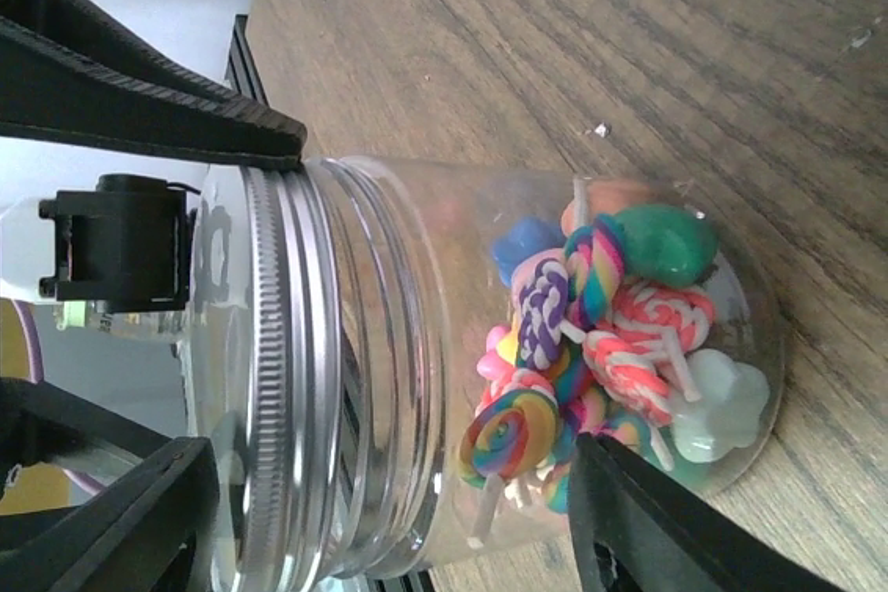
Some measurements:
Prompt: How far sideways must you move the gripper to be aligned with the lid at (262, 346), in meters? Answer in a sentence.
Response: Laterally, the lid at (262, 346) lies away from the gripper tips by 0.02 meters to the left.

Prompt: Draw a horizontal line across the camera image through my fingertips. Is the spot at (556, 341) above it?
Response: Yes.

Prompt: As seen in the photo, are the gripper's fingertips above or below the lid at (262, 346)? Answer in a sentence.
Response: In the photo, the gripper's fingertips are below the lid at (262, 346).

